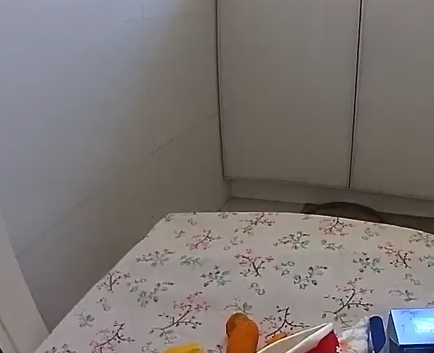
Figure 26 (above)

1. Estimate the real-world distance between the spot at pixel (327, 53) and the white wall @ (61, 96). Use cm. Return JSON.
{"answer_cm": 67.9}
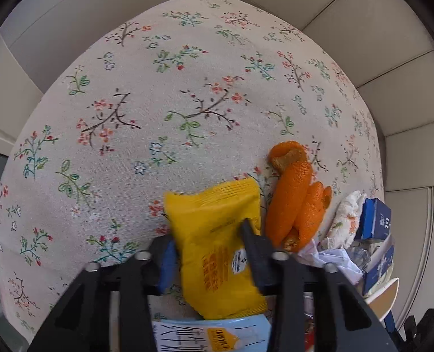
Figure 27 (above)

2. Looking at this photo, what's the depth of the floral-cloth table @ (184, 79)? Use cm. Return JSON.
{"answer_cm": 13.6}
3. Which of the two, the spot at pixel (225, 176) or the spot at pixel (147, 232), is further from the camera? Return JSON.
{"answer": "spot at pixel (225, 176)"}
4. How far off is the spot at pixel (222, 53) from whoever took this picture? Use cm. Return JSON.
{"answer_cm": 14.9}
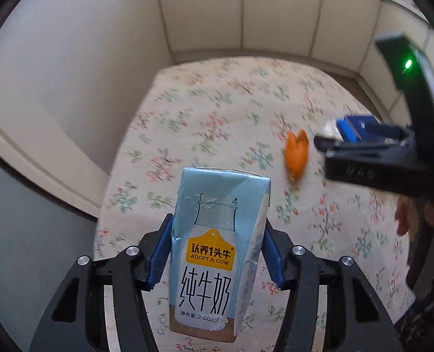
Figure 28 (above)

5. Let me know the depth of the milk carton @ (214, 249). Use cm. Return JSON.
{"answer_cm": 8.7}
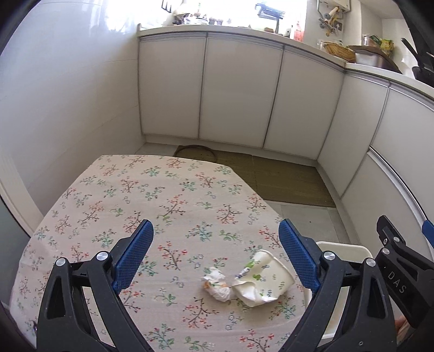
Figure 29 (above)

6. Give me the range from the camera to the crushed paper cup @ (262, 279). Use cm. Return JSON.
{"answer_cm": 21.9}
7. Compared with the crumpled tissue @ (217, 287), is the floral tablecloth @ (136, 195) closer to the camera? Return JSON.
{"answer": false}
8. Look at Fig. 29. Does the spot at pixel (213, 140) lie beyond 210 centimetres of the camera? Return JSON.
{"answer": false}
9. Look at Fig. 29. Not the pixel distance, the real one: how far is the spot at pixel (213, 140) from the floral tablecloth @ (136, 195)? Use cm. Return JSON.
{"answer_cm": 72.6}
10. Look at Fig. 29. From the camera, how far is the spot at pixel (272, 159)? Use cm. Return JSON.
{"answer_cm": 106.0}
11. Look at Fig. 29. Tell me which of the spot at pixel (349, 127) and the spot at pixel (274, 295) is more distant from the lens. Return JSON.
{"answer": "spot at pixel (349, 127)"}
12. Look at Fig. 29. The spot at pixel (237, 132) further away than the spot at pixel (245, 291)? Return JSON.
{"answer": true}
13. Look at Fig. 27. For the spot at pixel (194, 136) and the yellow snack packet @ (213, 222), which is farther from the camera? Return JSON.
{"answer": "spot at pixel (194, 136)"}
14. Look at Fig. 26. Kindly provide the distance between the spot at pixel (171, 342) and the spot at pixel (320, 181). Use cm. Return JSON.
{"answer_cm": 83.4}
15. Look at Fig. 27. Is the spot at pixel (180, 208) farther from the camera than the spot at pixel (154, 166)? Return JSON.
{"answer": false}
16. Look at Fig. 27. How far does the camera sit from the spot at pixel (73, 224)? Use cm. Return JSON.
{"answer_cm": 9.3}
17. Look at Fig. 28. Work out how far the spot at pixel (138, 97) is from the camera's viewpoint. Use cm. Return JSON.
{"answer_cm": 53.9}
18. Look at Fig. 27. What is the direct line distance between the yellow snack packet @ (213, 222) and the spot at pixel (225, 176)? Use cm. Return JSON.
{"answer_cm": 4.8}
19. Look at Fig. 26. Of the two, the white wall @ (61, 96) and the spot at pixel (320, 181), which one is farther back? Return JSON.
{"answer": "spot at pixel (320, 181)"}
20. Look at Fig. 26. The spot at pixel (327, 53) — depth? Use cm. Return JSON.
{"answer_cm": 99.7}
